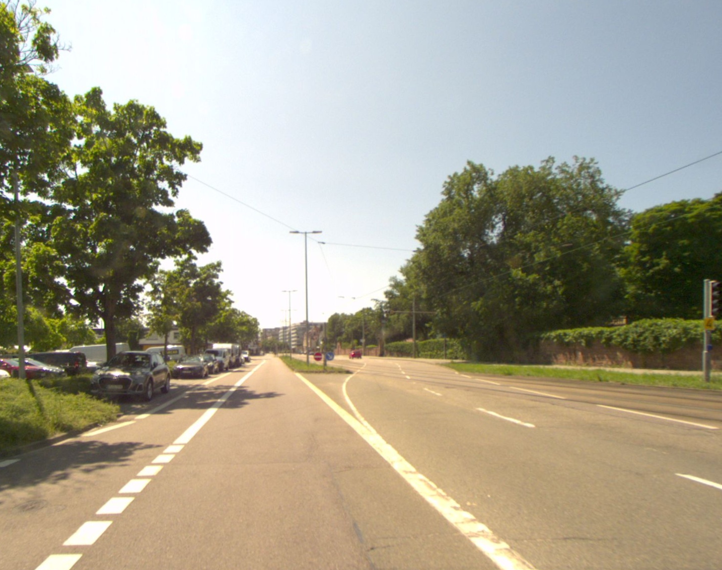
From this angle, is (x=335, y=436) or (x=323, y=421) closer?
(x=335, y=436)

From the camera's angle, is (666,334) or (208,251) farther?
(666,334)

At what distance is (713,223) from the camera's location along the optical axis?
2782 inches

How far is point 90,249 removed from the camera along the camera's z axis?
1922 centimetres

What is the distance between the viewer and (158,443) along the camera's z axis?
25.2 ft

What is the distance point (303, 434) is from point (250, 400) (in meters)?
6.59

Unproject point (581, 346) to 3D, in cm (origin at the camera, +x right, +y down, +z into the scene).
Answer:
(1397, 435, 3383)

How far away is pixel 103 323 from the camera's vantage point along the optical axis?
1846 cm

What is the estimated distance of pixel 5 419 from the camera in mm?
7867

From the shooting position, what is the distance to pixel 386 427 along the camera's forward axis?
30.8 feet

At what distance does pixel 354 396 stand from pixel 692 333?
18.7 m

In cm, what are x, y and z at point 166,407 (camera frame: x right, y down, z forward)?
(-622, 382, 1331)

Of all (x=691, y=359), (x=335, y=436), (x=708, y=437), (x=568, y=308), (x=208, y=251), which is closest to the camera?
(x=335, y=436)

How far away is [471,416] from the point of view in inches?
435

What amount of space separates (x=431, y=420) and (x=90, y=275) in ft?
45.6

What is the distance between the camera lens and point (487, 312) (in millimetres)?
40670

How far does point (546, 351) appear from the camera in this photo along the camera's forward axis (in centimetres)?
3751

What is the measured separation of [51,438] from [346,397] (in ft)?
29.8

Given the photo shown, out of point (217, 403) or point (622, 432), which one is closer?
point (622, 432)

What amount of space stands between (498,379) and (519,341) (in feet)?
62.7

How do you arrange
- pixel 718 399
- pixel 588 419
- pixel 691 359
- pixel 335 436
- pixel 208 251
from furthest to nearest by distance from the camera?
pixel 691 359, pixel 208 251, pixel 718 399, pixel 588 419, pixel 335 436

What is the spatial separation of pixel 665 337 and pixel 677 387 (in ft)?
33.0

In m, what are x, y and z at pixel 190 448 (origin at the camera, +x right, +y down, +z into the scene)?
(-3.01, 2.83, 7.30)
